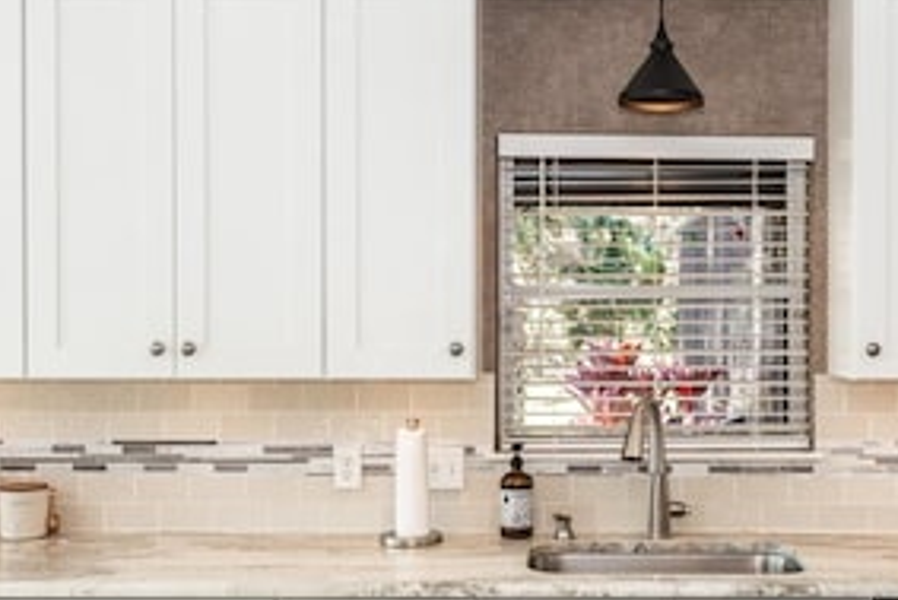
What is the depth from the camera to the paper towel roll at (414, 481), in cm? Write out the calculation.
Opposite edges: (411, 419), (411, 544)
Actual size across the line of sight: about 32.1 cm
Size in the image = 544 - 419 = 125 px
Focal length: about 1290 px
Distance = focal length * actual size / size in the image = 1290 * 32.1 / 125 = 331.3 cm
